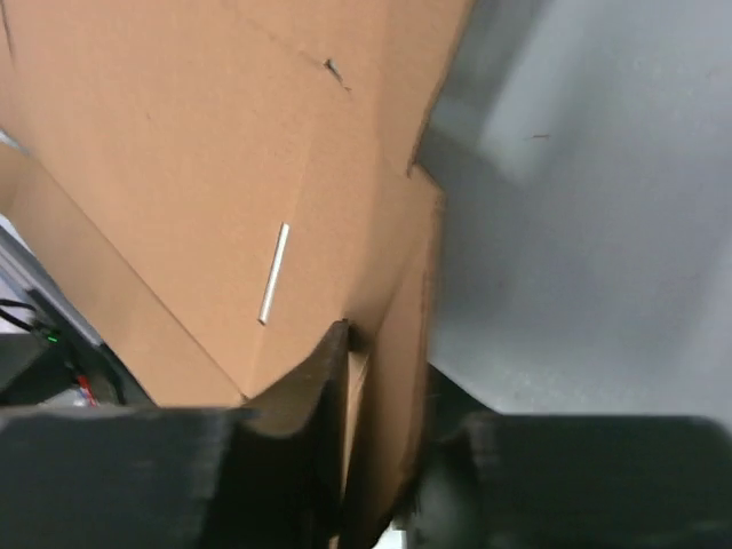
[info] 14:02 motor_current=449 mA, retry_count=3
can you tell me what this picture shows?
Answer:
it's a close-up of brown cardboard with folds and a thin pale strip on it, over a grey surface, with dark blurry gripper jaws along the bottom.
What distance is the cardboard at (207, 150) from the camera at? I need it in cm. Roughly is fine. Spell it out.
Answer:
twenty centimetres
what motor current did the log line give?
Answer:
449 mA
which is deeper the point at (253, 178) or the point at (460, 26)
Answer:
the point at (253, 178)
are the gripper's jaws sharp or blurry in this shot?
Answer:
blurry
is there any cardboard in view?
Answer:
yes, there's a big piece of brown cardboard in view.
